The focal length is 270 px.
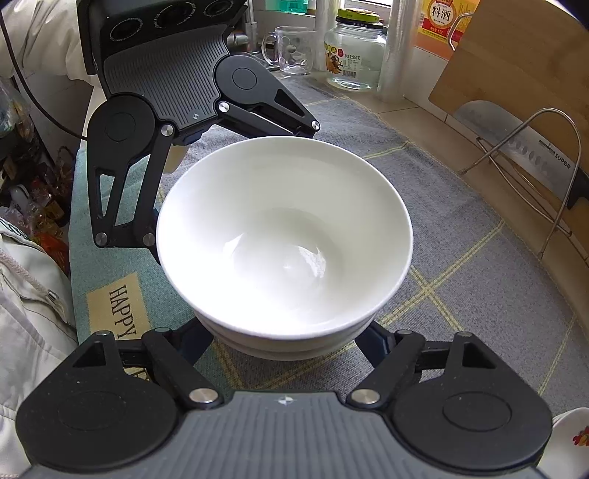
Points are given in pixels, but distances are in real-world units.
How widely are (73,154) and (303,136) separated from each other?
197.3 cm

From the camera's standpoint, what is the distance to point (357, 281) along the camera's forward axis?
0.408ft

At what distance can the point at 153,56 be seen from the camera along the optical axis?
119 millimetres

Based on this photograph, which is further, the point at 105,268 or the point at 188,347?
the point at 105,268

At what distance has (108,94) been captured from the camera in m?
0.113

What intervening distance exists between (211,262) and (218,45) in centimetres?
14.2

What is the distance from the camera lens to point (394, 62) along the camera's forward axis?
0.334 m

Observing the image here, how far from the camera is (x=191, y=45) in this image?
12.9cm

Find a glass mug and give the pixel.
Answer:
(291,50)

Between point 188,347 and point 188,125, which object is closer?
point 188,347

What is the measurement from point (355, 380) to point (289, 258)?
9.0 centimetres

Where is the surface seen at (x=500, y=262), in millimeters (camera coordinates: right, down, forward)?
(211, 10, 207)

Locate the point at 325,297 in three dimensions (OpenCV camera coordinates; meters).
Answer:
(0.020, 0.022, 0.131)

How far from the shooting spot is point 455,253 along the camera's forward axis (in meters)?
0.213

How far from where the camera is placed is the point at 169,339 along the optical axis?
98mm

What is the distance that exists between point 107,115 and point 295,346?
15.1 cm

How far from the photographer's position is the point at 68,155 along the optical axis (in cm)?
134.5

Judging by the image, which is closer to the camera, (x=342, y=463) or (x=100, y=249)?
(x=342, y=463)
